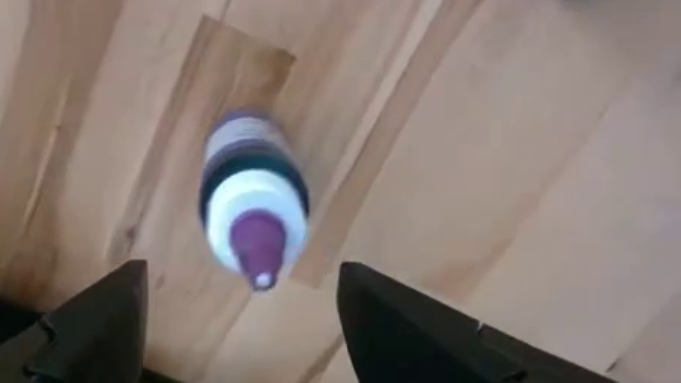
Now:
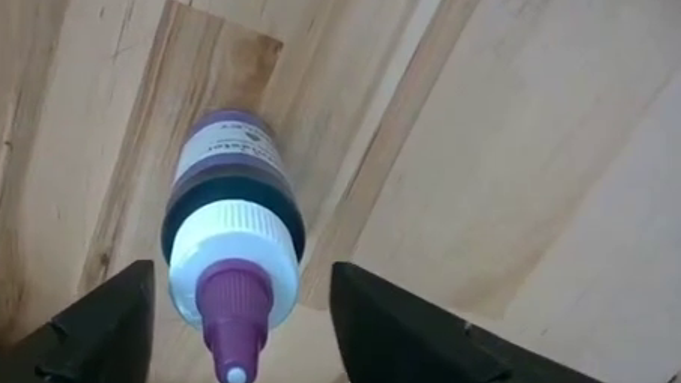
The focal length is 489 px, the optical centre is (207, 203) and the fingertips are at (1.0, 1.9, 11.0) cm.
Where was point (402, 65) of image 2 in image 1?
[394, 79]
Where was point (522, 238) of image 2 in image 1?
[493, 226]
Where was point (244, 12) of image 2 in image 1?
[265, 30]
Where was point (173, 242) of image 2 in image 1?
[206, 209]
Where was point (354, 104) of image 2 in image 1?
[354, 107]
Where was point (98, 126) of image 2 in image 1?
[136, 117]
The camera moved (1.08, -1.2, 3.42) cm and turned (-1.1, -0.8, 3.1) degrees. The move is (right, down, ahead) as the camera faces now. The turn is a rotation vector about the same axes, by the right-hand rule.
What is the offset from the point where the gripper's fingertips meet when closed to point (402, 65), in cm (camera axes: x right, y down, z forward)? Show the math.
In image 1: (394, 79)
Lens distortion: small
With the camera's turn undone = (394, 79) rotated by (1.1, 0.8, -3.1) degrees = (396, 58)
Parallax in y = 58 - 65 = -7 px, too small to triangulate
Depth ≈ 17.4 cm
Right of the camera = (x - centre x) × depth / focal length = (402 - 207) × 17.4 / 489 = 6.9 cm
Down from the camera = (y - centre y) × depth / focal length = (65 - 203) × 17.4 / 489 = -4.9 cm
From the fingertips = (right, down, depth) - fingertips = (6.9, -4.9, 17.4) - (1.0, 1.9, 11.0) = (5.9, -6.8, 6.4) cm
Is that point where the fingertips would close? no
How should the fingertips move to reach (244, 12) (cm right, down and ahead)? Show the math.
In image 1: (265, 30)
Lens distortion: small
With the camera's turn undone = (265, 30) rotated by (1.1, 0.8, -3.1) degrees = (263, 16)
Parallax in x = 263 - 244 = 19 px
Pixels from centre = 263 - 207 = 56 px
Depth = (focal length × move right - pixels from centre × move ahead) / parallax = (489 × 1.08 - 56 × 3.42) / 19 = (528.12 - 191.52) / 19 = 336.6 / 19 = 17.7 cm
Right of the camera = (x - centre x) × depth / focal length = (244 - 207) × 17.7 / 489 = 1.3 cm
Down from the camera = (y - centre y) × depth / focal length = (12 - 203) × 17.7 / 489 = -6.9 cm
From the fingertips = (right, down, depth) - fingertips = (1.3, -6.9, 17.7) - (1.0, 1.9, 11.0) = (0.3, -8.8, 6.7) cm
Is that point where the fingertips would close? no
